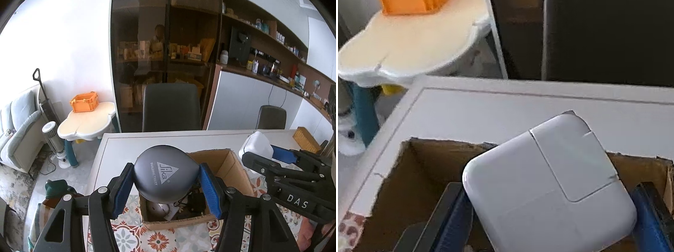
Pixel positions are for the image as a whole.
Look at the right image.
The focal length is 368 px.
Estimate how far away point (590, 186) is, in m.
0.102
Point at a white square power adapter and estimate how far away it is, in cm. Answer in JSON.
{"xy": [548, 202], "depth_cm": 10.1}
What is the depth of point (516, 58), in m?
1.331
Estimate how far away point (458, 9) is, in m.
1.364
